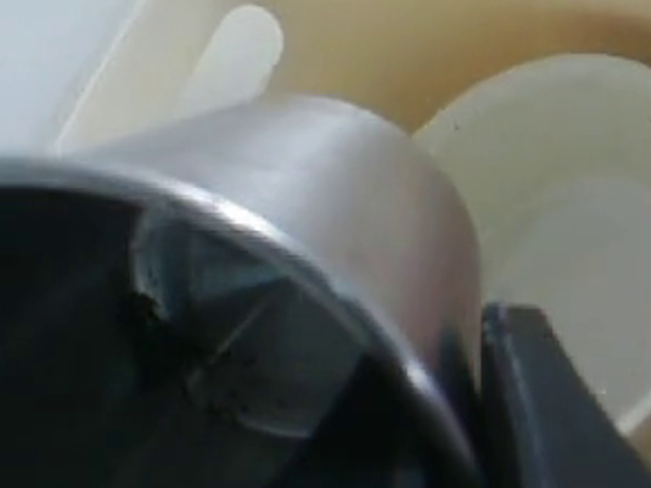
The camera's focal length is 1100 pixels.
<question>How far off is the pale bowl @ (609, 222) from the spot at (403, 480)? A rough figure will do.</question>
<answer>About 25 centimetres.</answer>
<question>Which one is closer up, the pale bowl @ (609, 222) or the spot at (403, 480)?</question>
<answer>The spot at (403, 480).</answer>
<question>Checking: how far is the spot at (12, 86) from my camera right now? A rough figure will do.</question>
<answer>About 33 centimetres.</answer>
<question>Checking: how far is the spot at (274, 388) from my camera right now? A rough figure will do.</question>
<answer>About 16 centimetres.</answer>
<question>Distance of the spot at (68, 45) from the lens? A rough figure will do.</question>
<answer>About 34 centimetres.</answer>
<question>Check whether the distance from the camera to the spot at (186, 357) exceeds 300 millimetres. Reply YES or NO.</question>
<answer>NO.</answer>
